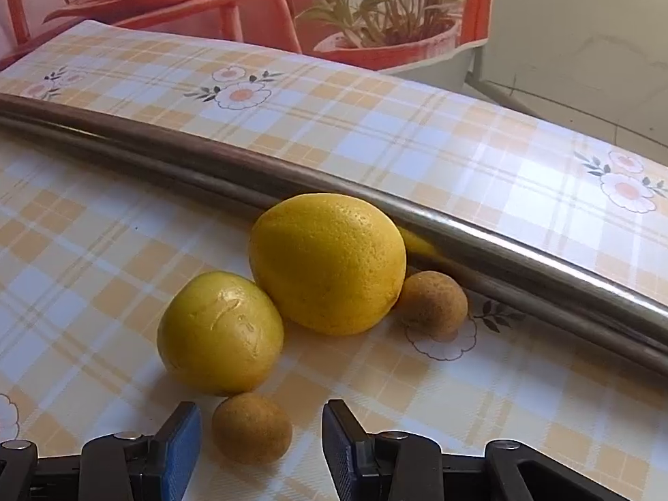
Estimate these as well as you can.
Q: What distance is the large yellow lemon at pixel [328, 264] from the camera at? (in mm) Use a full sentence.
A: Relative to the camera, the large yellow lemon at pixel [328, 264] sits at a depth of 179 millimeters.
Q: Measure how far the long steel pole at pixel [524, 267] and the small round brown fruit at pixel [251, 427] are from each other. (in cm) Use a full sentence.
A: The long steel pole at pixel [524, 267] and the small round brown fruit at pixel [251, 427] sit about 12.5 centimeters from each other.
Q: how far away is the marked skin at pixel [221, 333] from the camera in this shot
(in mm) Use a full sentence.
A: The distance between the lens and the marked skin at pixel [221, 333] is 174 millimeters.
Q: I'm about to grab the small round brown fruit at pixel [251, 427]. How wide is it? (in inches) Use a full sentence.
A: The width across the small round brown fruit at pixel [251, 427] works out to 1.1 inches.
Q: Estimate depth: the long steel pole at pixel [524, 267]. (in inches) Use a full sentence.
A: The depth of the long steel pole at pixel [524, 267] is 7.4 inches.
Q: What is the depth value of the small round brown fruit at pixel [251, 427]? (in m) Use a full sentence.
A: Seen from the camera, the small round brown fruit at pixel [251, 427] lies at a depth of 0.169 meters.
